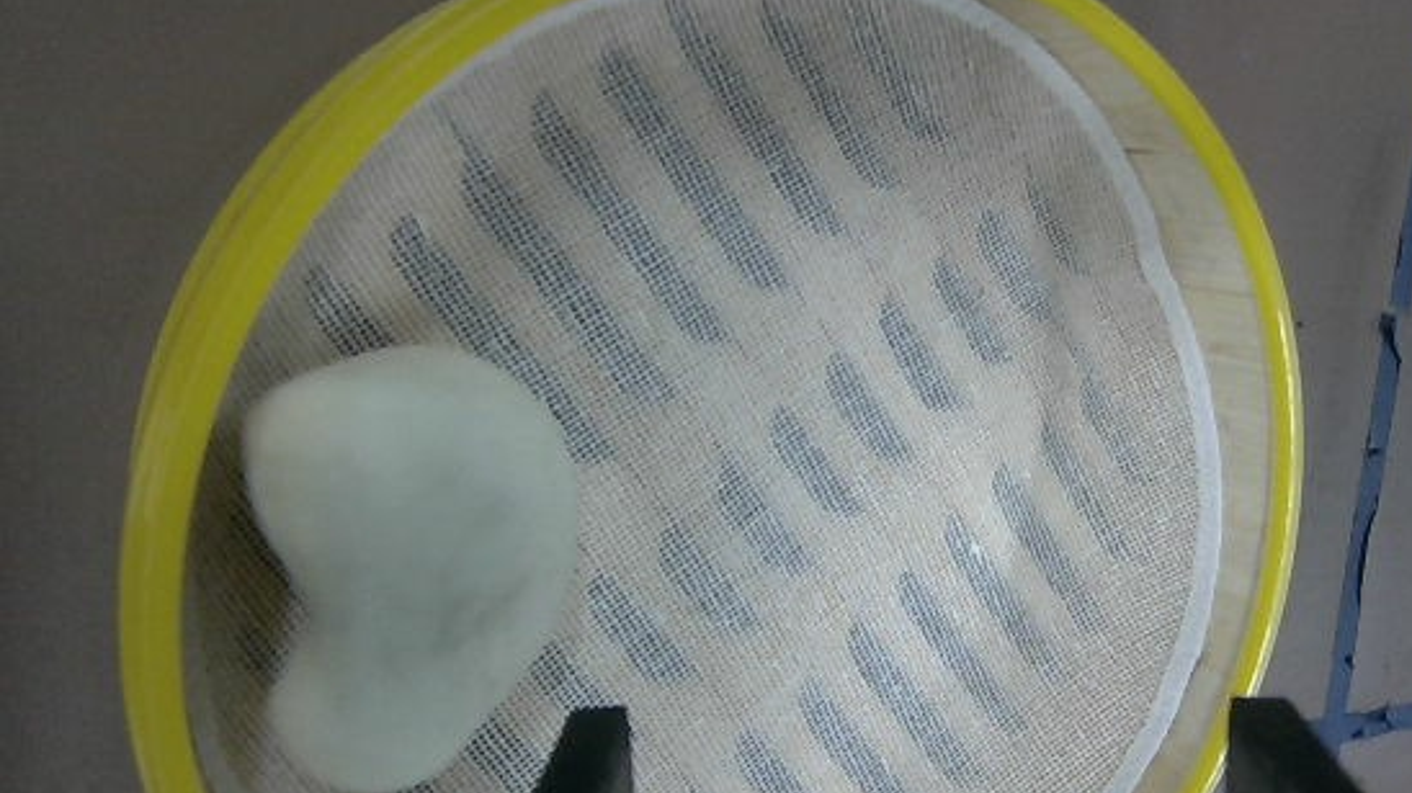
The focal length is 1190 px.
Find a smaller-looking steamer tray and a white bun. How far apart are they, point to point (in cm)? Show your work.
Smaller-looking steamer tray: at (1266, 451), depth: about 26.4 cm
White bun: at (410, 567), depth: about 19.4 cm
Offset in the image plane: about 16.5 cm
Depth offset = 26.4 - 19.4 = 7.0 cm
Total distance = sqrt(offset in the image plane^2 + depth offset^2) = sqrt(16.5^2 + 7.0^2) = 17.9 cm
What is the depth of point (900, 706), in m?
0.27
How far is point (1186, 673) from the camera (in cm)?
27.6
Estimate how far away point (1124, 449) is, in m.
0.28
